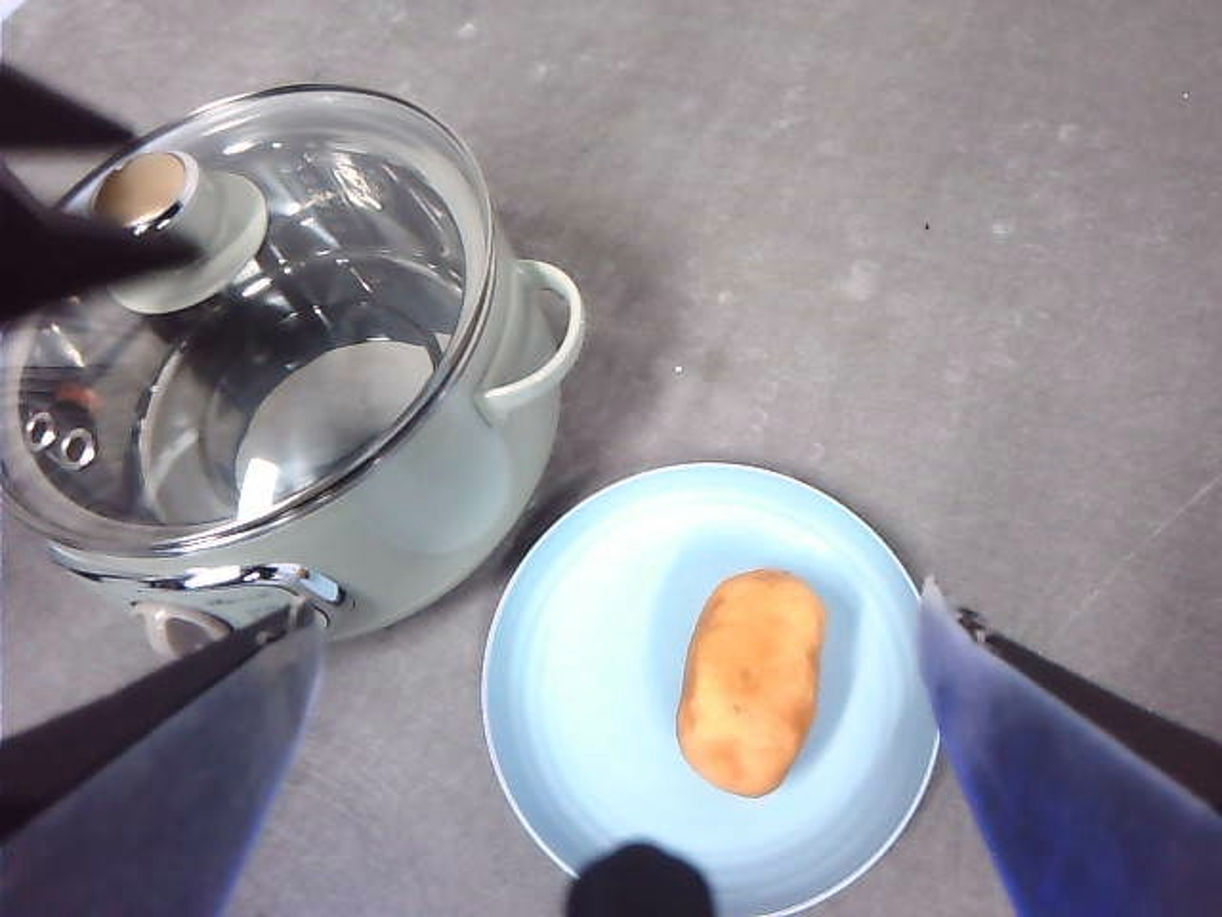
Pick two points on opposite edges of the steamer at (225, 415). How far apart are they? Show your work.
Actual size ≈ 21.8 cm
Opposite edges: (50, 553), (492, 206)
Apparent size = sqrt((492 - 50)^2 + (553 - 206)^2) = 562 px
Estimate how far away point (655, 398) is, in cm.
47.6
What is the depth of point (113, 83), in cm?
68.4
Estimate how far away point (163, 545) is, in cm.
31.4
